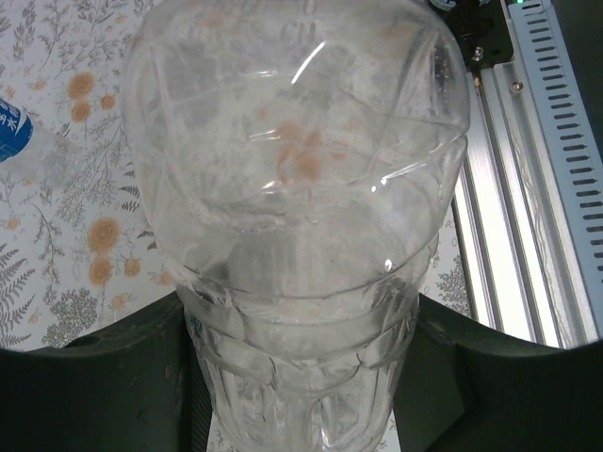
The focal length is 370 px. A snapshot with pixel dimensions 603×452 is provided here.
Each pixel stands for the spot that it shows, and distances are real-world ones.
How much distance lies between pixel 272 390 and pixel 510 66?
418 mm

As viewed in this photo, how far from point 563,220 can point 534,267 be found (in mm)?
50

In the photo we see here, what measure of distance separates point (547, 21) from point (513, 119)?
0.383 feet

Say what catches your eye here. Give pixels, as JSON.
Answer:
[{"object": "clear bottle", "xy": [293, 188]}]

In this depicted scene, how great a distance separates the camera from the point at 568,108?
0.346 meters

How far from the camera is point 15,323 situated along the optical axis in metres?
0.406

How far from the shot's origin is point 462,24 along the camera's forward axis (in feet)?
1.237

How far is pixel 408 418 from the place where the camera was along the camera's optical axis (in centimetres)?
10.2

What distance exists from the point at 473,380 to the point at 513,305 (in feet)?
0.983

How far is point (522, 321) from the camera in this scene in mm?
309

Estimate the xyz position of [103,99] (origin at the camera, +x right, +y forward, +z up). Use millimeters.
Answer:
(-248, 466, 163)

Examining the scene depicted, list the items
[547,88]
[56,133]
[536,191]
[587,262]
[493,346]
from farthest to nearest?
[56,133] > [547,88] > [536,191] > [587,262] > [493,346]

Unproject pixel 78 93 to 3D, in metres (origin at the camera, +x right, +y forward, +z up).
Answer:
(-0.287, 0.478, 0.174)

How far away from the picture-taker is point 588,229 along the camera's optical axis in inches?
12.45

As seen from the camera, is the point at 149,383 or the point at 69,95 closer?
the point at 149,383

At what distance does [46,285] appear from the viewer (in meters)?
0.411

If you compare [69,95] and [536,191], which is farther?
[69,95]

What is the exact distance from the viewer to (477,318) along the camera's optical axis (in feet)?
1.038
